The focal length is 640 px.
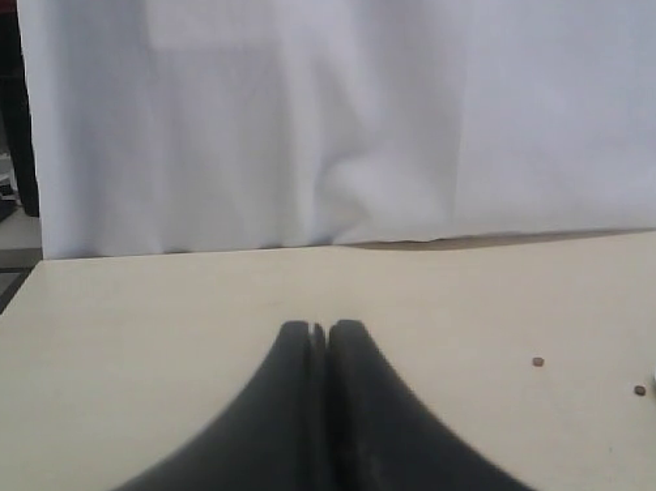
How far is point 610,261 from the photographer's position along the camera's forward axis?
0.65m

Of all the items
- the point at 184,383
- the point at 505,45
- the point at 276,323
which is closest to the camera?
the point at 184,383

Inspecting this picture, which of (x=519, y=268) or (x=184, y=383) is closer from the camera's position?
(x=184, y=383)

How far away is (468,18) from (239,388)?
1.289ft

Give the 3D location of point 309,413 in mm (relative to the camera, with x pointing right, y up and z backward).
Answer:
(-2, -21, -83)

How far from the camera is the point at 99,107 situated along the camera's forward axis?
61.8 centimetres

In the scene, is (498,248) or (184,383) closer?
(184,383)

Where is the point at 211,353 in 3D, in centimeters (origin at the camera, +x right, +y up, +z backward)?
(-9.3, -8.6, -51.6)

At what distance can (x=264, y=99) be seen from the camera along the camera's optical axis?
620 millimetres

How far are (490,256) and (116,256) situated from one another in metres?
0.39

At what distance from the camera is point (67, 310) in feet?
1.93

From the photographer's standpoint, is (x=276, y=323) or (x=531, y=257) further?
(x=531, y=257)

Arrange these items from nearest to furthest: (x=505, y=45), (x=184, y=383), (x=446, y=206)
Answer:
(x=184, y=383) → (x=505, y=45) → (x=446, y=206)

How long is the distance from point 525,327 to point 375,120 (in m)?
0.24

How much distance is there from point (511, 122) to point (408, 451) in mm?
612

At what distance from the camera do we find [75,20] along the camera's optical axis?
58.6cm

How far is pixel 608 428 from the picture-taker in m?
0.43

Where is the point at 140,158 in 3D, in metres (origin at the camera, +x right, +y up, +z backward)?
(-0.187, 0.087, -0.641)

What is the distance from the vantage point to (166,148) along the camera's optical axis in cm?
63.8

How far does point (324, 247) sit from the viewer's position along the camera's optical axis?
0.69m

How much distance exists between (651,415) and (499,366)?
104mm

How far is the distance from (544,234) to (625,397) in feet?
0.91

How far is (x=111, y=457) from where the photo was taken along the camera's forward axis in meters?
0.41
